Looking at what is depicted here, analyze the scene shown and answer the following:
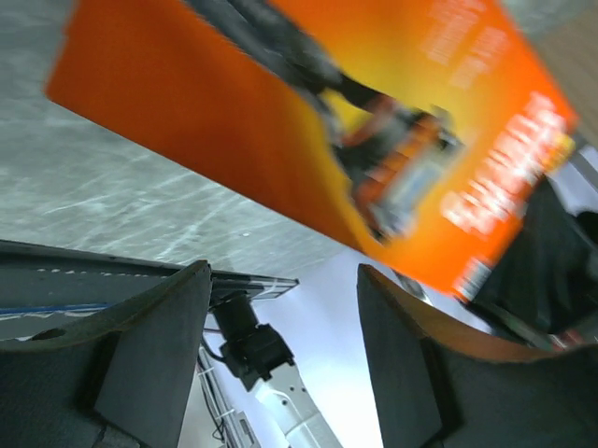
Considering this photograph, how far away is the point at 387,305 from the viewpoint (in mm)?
99

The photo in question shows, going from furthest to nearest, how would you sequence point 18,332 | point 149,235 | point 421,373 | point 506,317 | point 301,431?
point 301,431
point 18,332
point 149,235
point 506,317
point 421,373

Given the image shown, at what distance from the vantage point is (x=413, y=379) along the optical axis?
0.250 ft

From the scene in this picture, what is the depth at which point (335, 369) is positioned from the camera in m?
0.82

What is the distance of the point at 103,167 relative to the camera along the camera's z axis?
205 mm

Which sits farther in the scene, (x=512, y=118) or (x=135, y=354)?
(x=512, y=118)

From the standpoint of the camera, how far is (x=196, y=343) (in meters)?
0.13

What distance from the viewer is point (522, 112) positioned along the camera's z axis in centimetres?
15.7

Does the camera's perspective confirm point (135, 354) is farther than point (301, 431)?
No

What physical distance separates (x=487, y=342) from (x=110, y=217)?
247mm

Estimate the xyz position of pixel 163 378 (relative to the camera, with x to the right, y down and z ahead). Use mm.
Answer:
(-36, 41, 98)

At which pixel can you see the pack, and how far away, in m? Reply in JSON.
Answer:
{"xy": [308, 121], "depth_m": 0.122}

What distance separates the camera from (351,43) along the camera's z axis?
0.12 m

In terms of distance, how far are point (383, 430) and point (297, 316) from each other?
0.78 metres

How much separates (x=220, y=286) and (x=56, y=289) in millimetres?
254

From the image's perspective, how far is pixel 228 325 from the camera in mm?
578

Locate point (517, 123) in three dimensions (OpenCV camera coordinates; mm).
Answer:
(96, -45, 158)

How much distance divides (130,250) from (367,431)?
0.70m
